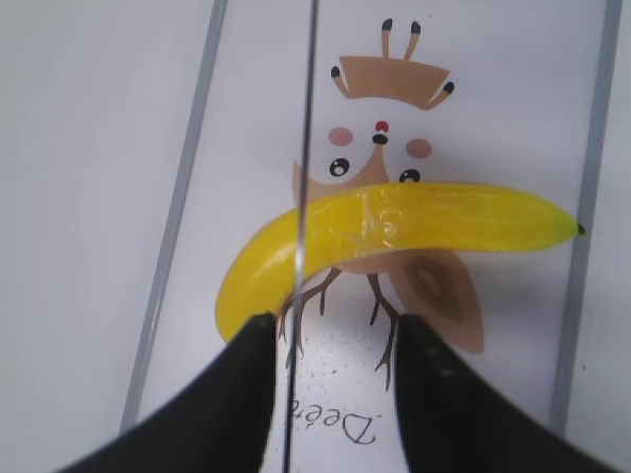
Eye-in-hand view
| closer to camera (the point at x=298, y=409 vs the point at x=565, y=401) | point at x=298, y=409 |
| the thin blade @ x=306, y=137 z distance from camera (cm) | 28.9 |
| the point at x=264, y=245 distance from viewpoint (cm) | 25.4 |
| spatial distance the thin blade @ x=306, y=137 to the point at x=283, y=283 (cm) | 8.6 |
| lens-to-point at x=283, y=283 distance (cm) | 25.4 |
| distance camera to the point at x=27, y=276 (cm) | 30.9 |
| the point at x=309, y=131 distance from viewpoint (cm) | 28.9 |
| the point at x=582, y=327 camera distance (cm) | 26.8 |
